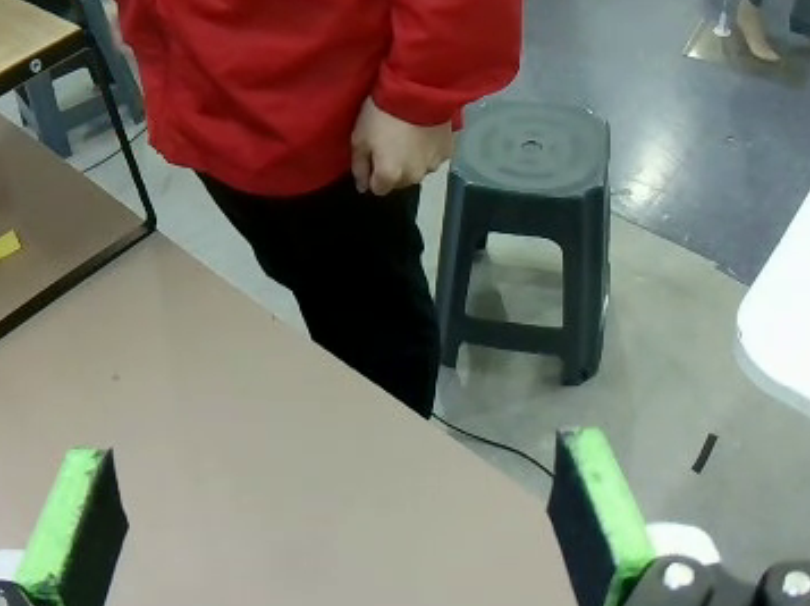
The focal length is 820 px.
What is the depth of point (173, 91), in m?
0.707
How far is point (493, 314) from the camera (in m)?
1.540
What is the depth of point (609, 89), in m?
2.149
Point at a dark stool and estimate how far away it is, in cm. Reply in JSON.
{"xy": [532, 164], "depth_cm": 128.5}
